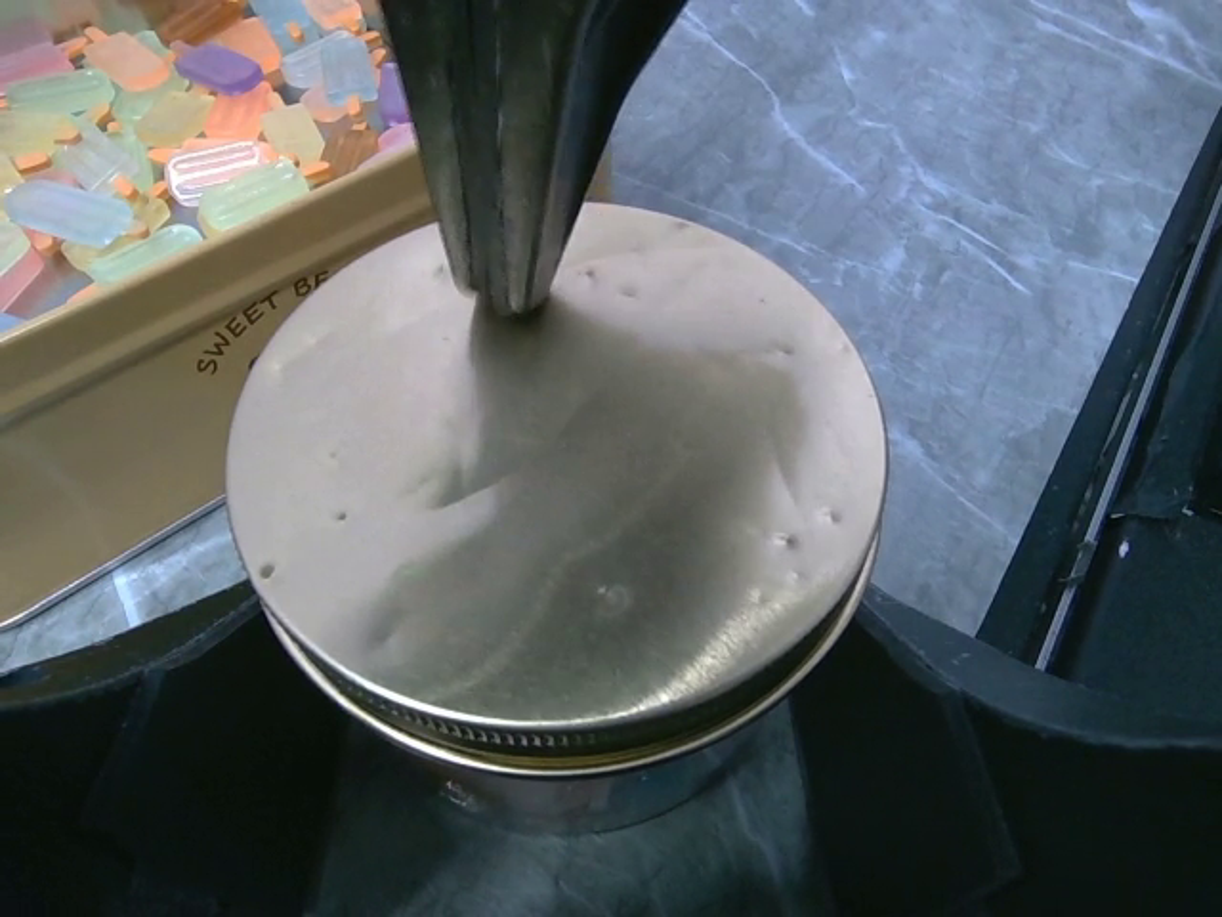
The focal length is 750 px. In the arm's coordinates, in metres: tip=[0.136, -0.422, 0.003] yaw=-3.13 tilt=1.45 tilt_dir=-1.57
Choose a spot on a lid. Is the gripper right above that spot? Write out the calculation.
Lid: at (562, 530)
Going straight down, the gripper lands at: (578, 552)
Error right in the image ≈ 0.000 m
Error up in the image ≈ -0.027 m, after correcting for the viewing angle (in raw pixels, the point is above the landing spot)
Image right, in the arm's axes = (cos(yaw), sin(yaw)) = (cos(-3.13), sin(-3.13)) = (-1.000, -0.012)
Image up, in the arm's axes = (-sin(yaw), cos(yaw)) = (0.012, -1.000)
Move = error right * image right + error up * image up = 0.000 * (-1.000, -0.012) + (-0.027) * (0.012, -1.000) = (0.000, 0.027) m
New position = tip + move = (0.136, -0.422) + (0.000, 0.027) = (0.136, -0.395) m
Distance to move = sqrt(0.000^2 + 0.027^2) = 0.027 m
Lined up (within 0.02 m)? 0.027 >= 0.02, so no
